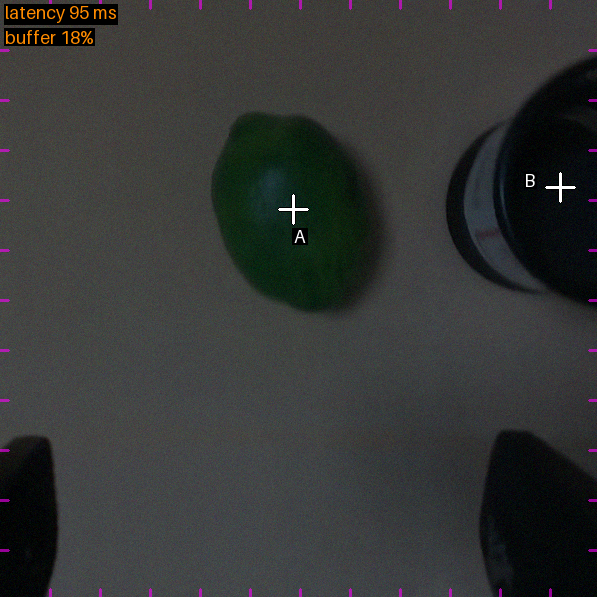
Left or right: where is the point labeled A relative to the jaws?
Easy: right.

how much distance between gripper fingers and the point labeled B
It measures 16.8 cm.

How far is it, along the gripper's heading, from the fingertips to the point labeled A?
Approximately 16.1 cm.

